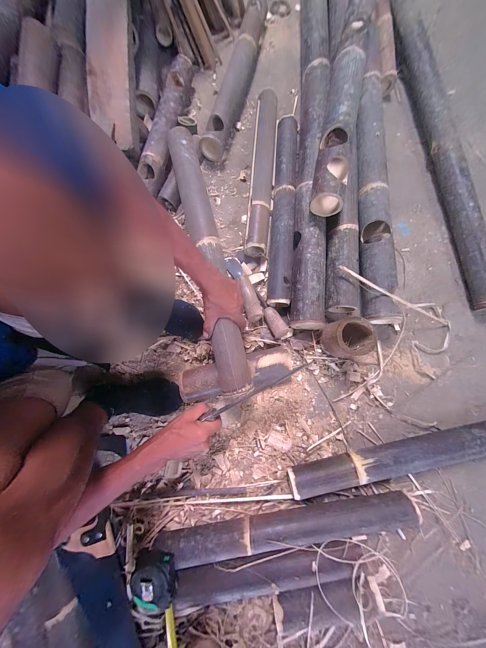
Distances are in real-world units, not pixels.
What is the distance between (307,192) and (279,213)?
89 millimetres

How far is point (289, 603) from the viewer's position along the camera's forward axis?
0.42 m

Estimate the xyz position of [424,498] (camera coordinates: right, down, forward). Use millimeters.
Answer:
(431, 415, 488)

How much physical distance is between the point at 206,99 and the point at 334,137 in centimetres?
48.0

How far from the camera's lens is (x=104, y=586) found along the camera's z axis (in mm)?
428

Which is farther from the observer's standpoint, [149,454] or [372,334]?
[372,334]

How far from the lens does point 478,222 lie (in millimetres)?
540

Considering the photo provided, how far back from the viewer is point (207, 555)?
1.421 feet

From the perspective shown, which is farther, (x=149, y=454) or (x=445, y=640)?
(x=445, y=640)

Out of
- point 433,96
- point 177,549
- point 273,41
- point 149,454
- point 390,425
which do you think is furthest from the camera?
point 273,41

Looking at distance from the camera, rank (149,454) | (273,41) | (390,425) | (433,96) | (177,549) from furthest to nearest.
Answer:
(273,41), (433,96), (390,425), (177,549), (149,454)

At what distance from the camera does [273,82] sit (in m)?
0.79

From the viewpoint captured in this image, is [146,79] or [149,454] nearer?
[149,454]

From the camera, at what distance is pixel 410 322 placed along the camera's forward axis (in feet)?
1.85

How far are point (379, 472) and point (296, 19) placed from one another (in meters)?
1.41

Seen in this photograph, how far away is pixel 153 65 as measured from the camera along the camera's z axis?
684mm

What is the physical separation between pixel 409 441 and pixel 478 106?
1058 mm

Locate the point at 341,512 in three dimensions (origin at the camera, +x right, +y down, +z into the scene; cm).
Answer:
(21.3, 40.8, 44.5)

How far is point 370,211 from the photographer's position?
54.1cm

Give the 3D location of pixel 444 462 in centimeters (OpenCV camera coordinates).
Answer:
(43.5, 30.0, 44.5)

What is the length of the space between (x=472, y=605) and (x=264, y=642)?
18.17 inches

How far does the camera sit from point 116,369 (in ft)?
1.83

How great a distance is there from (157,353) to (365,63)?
0.95 meters
